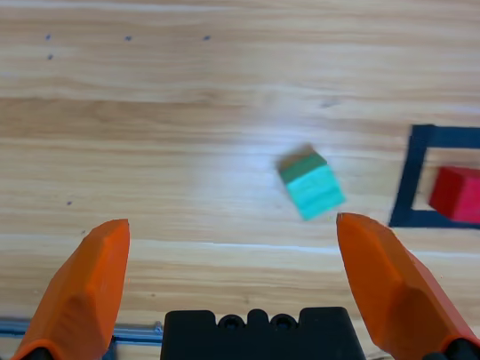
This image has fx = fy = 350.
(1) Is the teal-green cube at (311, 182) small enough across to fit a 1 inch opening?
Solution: no
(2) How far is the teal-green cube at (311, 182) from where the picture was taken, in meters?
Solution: ~0.297 meters
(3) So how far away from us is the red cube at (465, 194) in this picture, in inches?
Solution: ~11.6 inches
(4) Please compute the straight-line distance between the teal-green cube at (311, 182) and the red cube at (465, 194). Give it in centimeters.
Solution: ~13.2 centimeters
